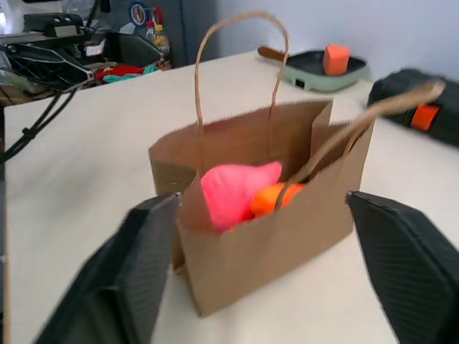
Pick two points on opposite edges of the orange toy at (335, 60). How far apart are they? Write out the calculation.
Real size ≈ 6.3 cm
Opposite edges: (323, 57), (347, 63)
Size in pixels = √((347 − 323)² + (63 − 57)²) = 25 px
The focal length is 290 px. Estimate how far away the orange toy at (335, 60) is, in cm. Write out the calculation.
Depth = focal length × real size ÷ size in pixels = 290 × 6.3 ÷ 25 = 73.1 cm
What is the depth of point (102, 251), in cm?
6.3
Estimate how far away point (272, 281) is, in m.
0.29
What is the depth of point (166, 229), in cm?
8.6
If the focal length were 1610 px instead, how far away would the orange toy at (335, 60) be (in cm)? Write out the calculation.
Depth = focal length × real size ÷ size in pixels = 1610 × 6.3 ÷ 25 = 405.7 cm
